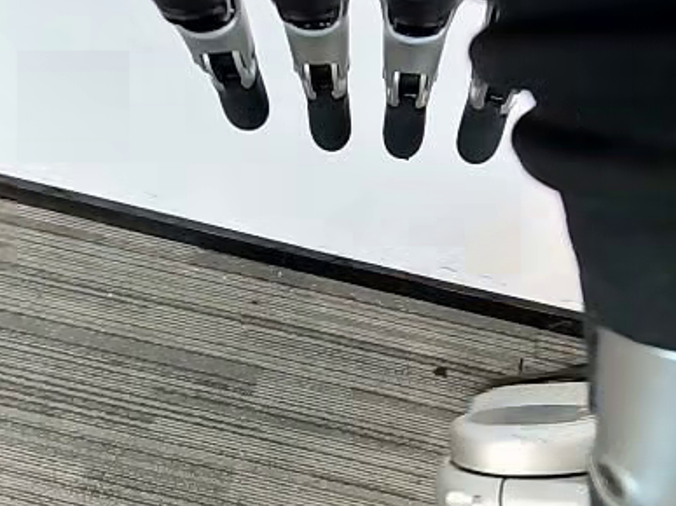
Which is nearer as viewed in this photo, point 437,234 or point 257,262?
point 437,234

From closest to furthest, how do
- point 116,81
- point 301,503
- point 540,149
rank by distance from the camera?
point 540,149, point 116,81, point 301,503

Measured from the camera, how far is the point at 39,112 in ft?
1.640

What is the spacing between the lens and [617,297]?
0.067 metres

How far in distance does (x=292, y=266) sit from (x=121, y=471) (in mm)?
271

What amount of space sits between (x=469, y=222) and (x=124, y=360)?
0.387 metres

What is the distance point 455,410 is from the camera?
56.3cm

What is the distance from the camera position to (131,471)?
553 millimetres

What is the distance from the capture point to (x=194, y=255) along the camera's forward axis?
2.041 feet

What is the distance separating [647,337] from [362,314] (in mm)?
533

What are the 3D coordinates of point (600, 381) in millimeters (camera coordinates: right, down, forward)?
(38, 19, 77)

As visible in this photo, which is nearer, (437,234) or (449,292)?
(437,234)

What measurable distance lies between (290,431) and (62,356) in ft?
0.837

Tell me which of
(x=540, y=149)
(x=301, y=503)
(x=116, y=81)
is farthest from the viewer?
(x=301, y=503)

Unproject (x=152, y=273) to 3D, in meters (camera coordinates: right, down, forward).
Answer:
(-0.204, 0.022, 0.617)

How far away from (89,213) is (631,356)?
2.146ft

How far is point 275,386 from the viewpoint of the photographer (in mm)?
575

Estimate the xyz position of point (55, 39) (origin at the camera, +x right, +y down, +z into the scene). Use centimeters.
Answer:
(-20.0, -15.2, 40.9)

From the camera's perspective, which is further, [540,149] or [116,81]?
[116,81]

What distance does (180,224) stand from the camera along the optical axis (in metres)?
0.628

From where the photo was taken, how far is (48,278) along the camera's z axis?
0.618 meters

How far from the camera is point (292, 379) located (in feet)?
1.893

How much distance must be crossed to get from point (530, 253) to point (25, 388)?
52.3 centimetres
